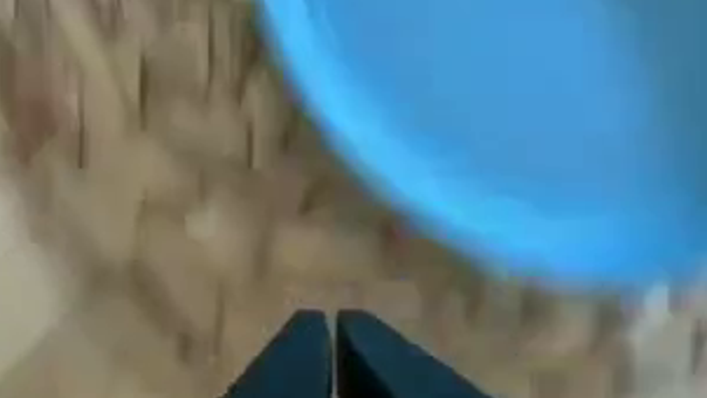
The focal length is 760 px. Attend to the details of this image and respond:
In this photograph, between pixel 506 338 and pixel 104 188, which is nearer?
pixel 104 188

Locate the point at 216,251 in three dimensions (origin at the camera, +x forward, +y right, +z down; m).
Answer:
(0.209, -0.039, 0.015)

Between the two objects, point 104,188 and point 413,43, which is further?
point 413,43

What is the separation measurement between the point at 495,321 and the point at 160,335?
0.101m

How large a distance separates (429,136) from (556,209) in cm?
4.4

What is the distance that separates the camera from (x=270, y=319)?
0.688 feet

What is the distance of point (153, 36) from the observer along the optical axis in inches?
8.68

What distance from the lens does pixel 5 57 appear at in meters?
0.204

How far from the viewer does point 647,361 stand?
0.251 m

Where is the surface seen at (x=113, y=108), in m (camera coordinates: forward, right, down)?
(0.209, -0.068, -0.026)

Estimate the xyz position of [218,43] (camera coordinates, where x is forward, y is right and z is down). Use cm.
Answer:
(22.7, -4.1, -4.7)

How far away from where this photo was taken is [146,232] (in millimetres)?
203

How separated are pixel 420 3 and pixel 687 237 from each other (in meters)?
0.106

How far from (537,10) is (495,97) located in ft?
0.128

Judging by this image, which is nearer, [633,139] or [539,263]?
[539,263]

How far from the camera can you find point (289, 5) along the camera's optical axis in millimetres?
224

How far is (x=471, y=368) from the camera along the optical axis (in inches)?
8.97

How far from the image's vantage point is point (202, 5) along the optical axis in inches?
9.03

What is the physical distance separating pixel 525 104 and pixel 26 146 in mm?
155

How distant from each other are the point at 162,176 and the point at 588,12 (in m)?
0.160

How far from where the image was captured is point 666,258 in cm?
22.1
